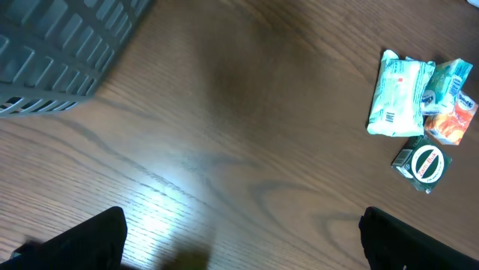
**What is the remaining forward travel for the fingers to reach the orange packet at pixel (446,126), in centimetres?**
25.5

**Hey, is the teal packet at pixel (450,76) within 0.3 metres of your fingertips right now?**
no

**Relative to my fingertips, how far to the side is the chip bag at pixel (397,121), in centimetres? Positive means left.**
-22.2

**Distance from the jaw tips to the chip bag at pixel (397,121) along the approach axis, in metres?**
0.247

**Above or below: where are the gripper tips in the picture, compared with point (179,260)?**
above

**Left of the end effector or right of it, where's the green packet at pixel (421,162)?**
right

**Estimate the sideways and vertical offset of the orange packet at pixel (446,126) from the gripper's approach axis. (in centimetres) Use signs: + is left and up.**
[-30.3, -7.2]

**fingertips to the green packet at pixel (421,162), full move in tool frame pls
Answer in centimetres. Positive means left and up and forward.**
[-26.6, -11.9, 23.1]

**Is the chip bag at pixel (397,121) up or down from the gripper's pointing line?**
down

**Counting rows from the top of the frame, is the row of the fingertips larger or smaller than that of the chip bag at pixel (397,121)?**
larger

